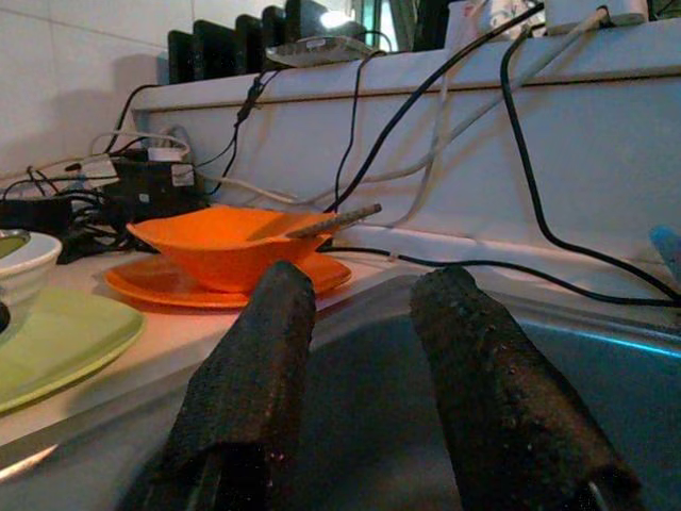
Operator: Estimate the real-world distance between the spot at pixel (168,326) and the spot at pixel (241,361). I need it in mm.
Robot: 285
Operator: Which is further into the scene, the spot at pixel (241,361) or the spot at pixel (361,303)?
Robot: spot at pixel (361,303)
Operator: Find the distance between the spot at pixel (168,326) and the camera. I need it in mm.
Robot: 324
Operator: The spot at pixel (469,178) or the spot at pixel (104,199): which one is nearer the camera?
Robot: spot at pixel (469,178)
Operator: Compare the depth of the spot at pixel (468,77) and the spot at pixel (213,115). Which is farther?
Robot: spot at pixel (213,115)
